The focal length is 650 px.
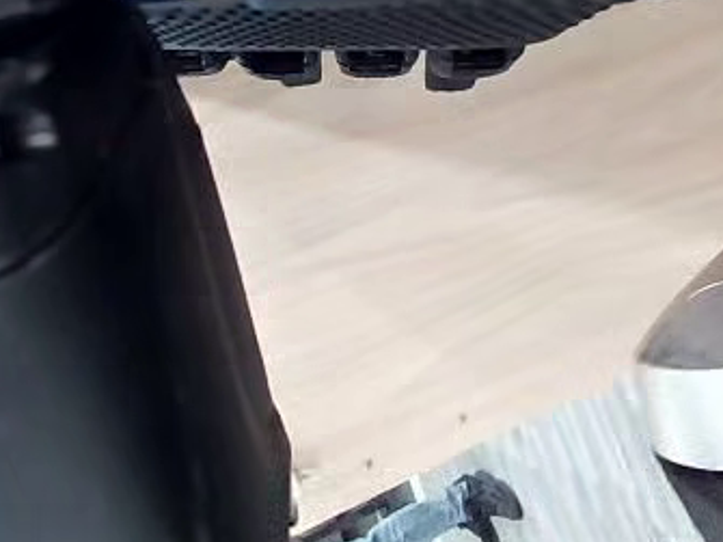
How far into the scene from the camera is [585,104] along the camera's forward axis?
59.8 centimetres

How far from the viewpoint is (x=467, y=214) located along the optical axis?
566mm

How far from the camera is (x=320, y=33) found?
0.267ft

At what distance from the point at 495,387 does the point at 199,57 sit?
0.545 m

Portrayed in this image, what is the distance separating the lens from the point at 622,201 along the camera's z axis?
0.627 m

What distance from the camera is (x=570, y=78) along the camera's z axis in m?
0.588

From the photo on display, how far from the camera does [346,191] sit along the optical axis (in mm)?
520

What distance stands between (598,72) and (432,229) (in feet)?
0.703

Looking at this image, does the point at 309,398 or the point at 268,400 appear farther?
the point at 309,398

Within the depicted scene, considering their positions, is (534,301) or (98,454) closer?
(98,454)

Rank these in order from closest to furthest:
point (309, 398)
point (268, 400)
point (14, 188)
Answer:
point (14, 188), point (268, 400), point (309, 398)

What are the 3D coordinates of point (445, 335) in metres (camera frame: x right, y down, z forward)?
(0.069, 0.054, 0.574)

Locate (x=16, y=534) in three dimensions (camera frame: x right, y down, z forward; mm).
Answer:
(-25, 19, 47)

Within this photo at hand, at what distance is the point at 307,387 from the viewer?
532 millimetres

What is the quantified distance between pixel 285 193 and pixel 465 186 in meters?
0.158

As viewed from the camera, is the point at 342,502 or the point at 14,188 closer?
the point at 14,188

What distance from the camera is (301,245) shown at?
20.16 inches

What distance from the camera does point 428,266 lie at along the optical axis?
1.832 feet

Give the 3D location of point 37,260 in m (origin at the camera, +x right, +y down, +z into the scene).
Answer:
(-0.021, -0.001, 0.041)

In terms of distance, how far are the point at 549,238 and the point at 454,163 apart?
0.116 meters

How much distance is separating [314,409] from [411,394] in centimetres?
8.6

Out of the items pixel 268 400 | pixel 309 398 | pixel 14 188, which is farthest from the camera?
pixel 309 398

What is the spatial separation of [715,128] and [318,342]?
43.8cm
